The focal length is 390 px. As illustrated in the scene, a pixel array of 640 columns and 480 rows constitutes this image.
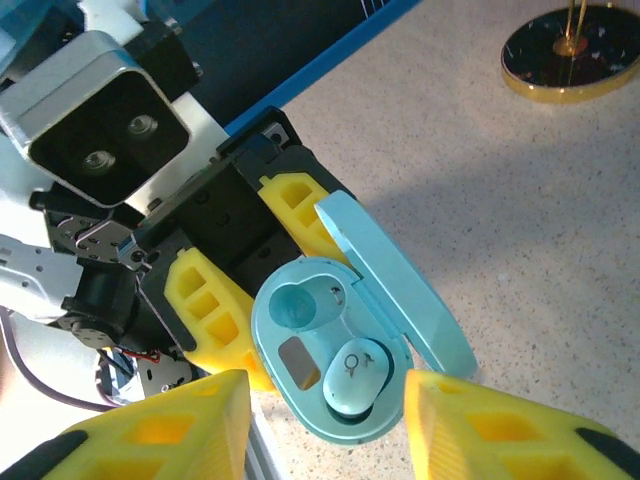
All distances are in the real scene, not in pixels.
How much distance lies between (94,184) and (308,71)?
0.63 m

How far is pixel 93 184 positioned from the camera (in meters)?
0.14

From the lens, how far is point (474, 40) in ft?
1.87

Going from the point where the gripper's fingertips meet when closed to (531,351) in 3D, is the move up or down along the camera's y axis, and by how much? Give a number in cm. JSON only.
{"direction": "down", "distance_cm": 6.1}

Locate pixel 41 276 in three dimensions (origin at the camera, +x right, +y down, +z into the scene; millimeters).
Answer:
(-262, 30, 363)

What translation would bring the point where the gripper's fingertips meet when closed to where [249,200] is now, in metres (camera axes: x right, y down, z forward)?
(-0.035, -0.055, 0.091)

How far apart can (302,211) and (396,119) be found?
44.6 cm

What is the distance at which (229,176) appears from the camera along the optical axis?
0.582 feet

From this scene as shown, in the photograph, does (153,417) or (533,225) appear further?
(533,225)

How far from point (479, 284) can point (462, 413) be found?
352 mm

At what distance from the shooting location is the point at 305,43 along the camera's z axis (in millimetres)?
691

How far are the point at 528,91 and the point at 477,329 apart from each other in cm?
30.5

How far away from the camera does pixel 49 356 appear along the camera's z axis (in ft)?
1.92

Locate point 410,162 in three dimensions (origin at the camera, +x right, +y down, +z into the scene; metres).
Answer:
(0.115, -0.105, 0.504)

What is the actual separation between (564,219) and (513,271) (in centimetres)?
7.6

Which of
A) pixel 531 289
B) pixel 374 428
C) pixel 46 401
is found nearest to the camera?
pixel 374 428

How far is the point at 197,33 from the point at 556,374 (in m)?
0.64

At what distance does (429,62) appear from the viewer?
0.58m

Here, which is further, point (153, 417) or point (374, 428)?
point (374, 428)

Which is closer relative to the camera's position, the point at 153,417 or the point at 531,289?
the point at 153,417

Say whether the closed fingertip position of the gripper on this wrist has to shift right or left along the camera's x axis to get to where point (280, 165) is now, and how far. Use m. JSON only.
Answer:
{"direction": "left", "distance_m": 0.019}

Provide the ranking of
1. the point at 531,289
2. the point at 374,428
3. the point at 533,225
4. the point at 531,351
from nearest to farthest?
1. the point at 374,428
2. the point at 531,351
3. the point at 531,289
4. the point at 533,225

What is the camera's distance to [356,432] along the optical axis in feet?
0.38

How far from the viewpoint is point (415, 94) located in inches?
22.10

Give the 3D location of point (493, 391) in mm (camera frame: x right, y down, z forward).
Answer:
(34, 29, 76)

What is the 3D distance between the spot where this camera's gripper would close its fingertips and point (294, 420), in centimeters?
33.8

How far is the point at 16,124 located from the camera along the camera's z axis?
0.13m
